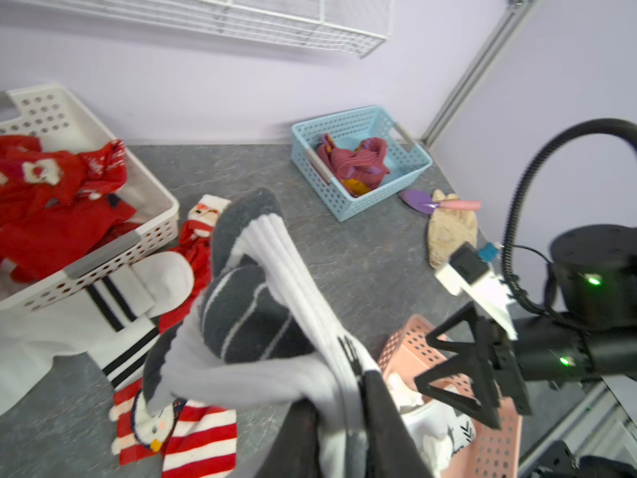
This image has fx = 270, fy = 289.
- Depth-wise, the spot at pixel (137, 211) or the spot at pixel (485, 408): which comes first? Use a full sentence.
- In this photo, of the spot at pixel (137, 211) and the spot at pixel (485, 408), the one closer to the camera is the spot at pixel (485, 408).
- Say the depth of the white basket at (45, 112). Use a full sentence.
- The white basket at (45, 112) appears at a camera distance of 45.5 cm.
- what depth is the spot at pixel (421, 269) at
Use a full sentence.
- The distance from the camera to the spot at pixel (421, 269) is 57.2 cm.
